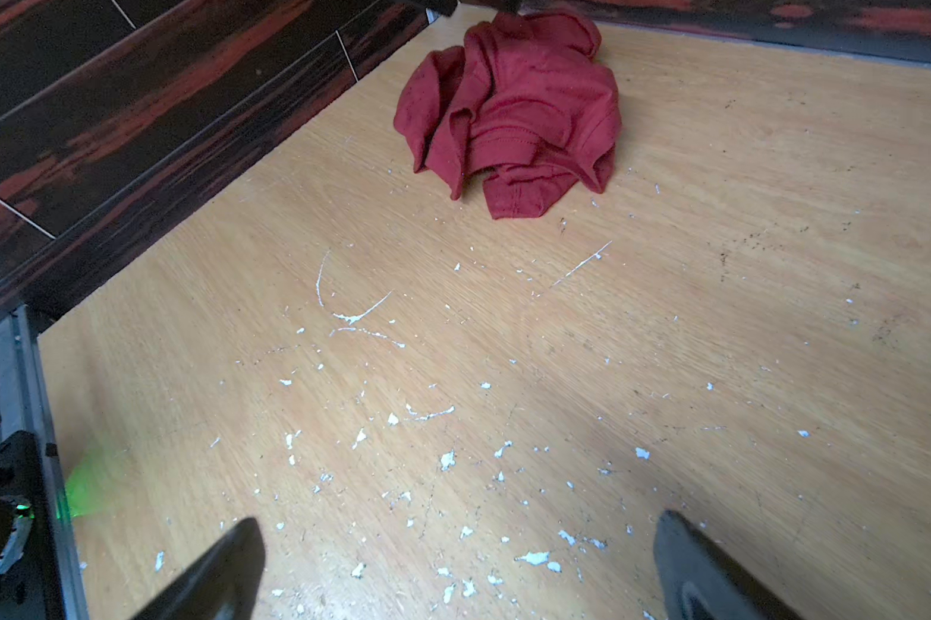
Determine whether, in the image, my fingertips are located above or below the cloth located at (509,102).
In the image, the fingertips are below the cloth located at (509,102).
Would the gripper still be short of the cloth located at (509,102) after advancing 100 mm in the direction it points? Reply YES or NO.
YES
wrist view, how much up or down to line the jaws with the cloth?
I'd say 77 mm up.
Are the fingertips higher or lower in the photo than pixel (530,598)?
In the photo, the fingertips appear higher than pixel (530,598).
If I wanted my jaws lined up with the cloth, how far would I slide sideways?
It comes to 60 mm right.
